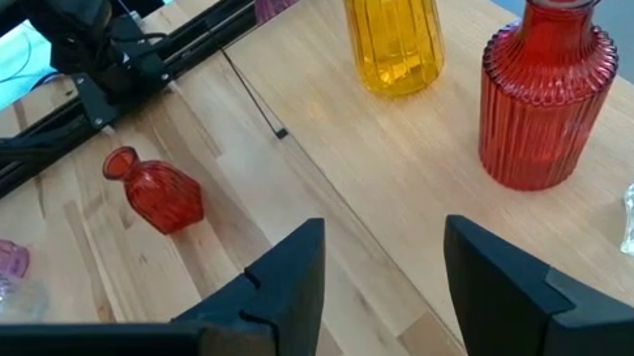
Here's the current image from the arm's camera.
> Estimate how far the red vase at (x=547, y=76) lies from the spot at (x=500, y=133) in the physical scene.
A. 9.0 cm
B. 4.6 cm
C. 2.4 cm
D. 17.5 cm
B.
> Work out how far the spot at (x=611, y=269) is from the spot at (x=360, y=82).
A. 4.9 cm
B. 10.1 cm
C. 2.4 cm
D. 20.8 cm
D.
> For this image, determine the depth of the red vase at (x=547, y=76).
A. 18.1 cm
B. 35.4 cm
A.
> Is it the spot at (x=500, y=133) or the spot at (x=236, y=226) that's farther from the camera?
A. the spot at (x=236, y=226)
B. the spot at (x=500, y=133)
A.
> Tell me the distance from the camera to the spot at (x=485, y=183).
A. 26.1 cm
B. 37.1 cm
A.
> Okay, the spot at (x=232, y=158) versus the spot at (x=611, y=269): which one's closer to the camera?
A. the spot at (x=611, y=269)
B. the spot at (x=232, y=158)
A.
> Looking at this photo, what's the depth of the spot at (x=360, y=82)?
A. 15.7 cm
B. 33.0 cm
B.
